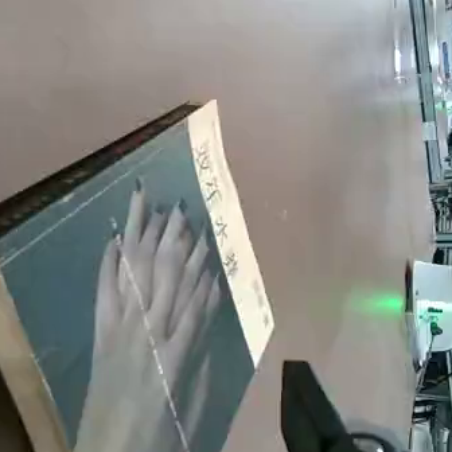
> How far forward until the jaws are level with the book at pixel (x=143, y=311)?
About 62 millimetres
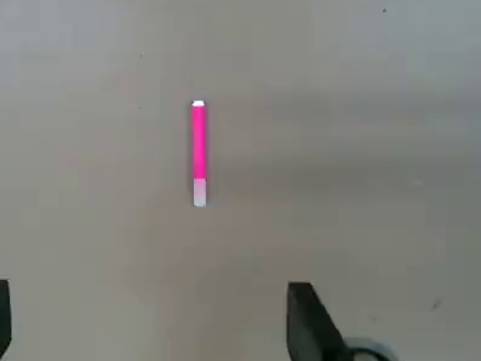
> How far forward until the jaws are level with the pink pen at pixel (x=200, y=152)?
About 429 millimetres
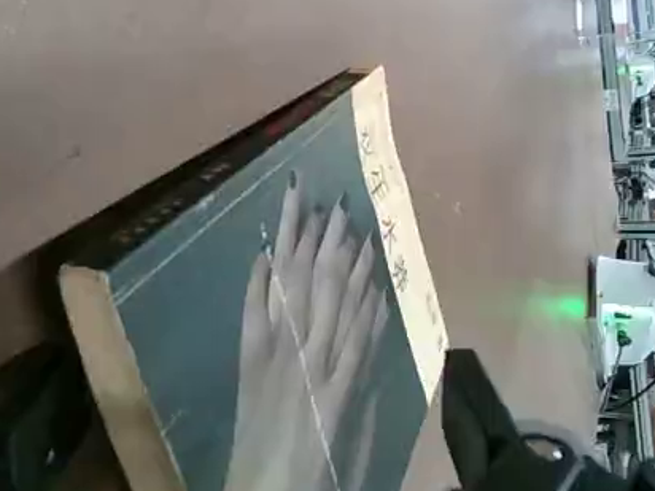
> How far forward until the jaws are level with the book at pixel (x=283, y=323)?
About 34 millimetres
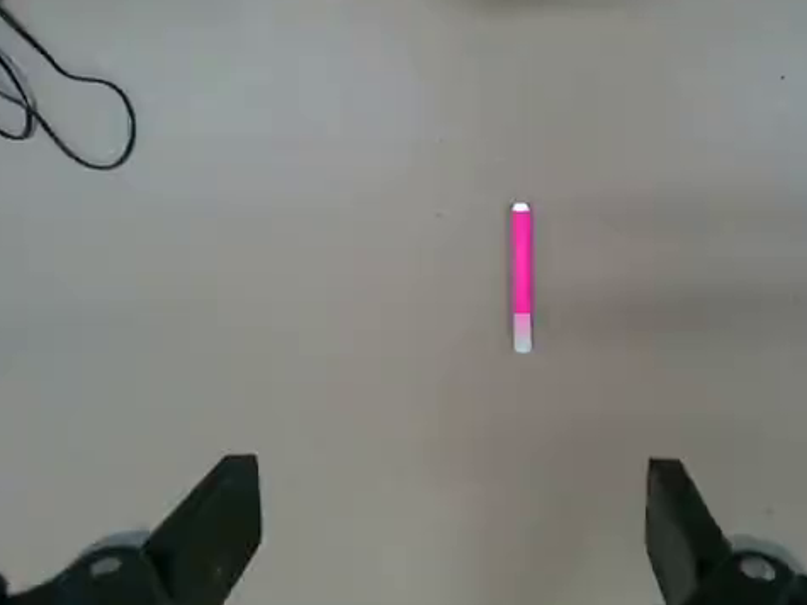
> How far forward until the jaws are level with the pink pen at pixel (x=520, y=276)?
About 428 millimetres
